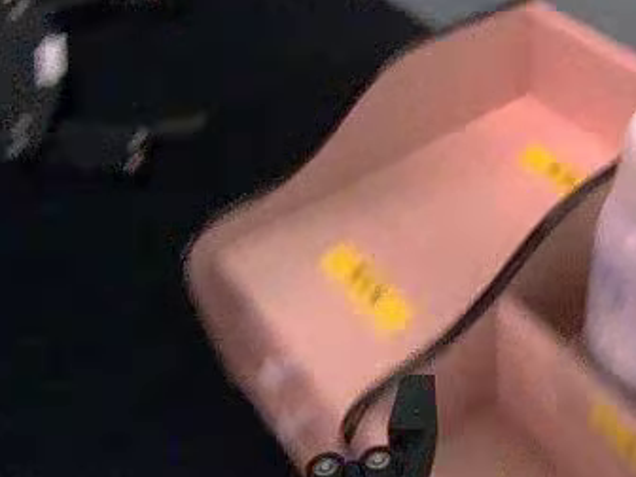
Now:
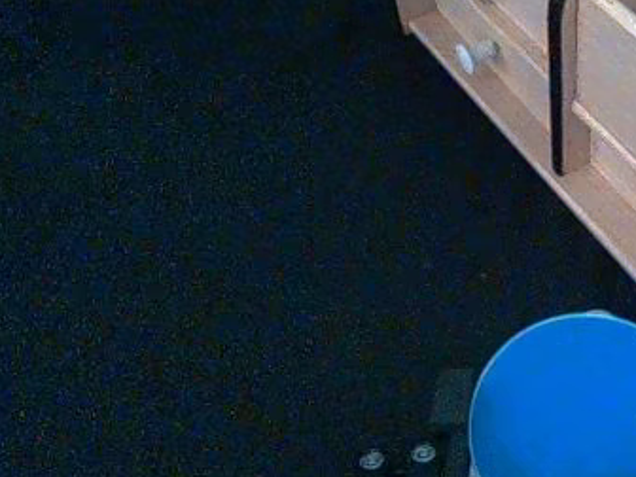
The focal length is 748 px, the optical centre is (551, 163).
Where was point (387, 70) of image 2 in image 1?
[215, 427]
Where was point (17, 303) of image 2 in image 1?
out of view
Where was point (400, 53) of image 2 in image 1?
[230, 406]
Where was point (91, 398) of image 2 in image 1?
out of view
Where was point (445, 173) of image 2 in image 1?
out of view
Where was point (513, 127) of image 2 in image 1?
out of view
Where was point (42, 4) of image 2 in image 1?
out of view
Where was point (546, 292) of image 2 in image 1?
out of view
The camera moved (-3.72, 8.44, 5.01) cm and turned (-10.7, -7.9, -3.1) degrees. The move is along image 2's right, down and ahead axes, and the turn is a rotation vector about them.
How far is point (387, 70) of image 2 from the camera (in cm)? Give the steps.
Match in image 1: (215, 427)
Lens distortion: small
Without the rotation = (215, 427) rotated by (10.7, 7.9, 3.1) degrees = (335, 255)
Disparity in y = 255 - 70 = 185 px
Pixels from centre = 255 - 163 = 92 px
Depth = (focal length × move down - pixels from centre × move ahead) / disparity = (748 × 8.44 - 92 × 5.01) / 185 = (6313.12 - 460.92) / 185 = 5852.2 / 185 = 31.6 cm
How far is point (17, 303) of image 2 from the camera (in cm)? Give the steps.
Match in image 1: out of view, so can't triangulate
Depth ≈ 24.5 cm
